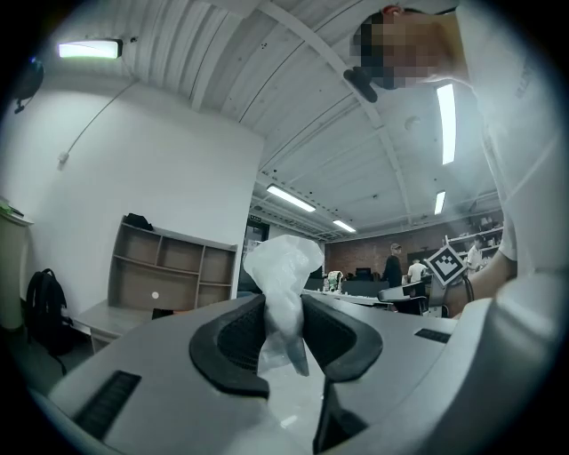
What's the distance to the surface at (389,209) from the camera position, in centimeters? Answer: About 321.9 cm from the camera.
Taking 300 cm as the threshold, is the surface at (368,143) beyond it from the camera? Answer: no
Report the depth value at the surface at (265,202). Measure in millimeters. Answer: It's 3295 mm away.
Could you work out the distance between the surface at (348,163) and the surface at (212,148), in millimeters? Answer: About 2067 mm apart.
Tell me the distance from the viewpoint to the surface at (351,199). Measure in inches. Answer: About 121.6 in.
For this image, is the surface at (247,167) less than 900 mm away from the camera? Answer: no
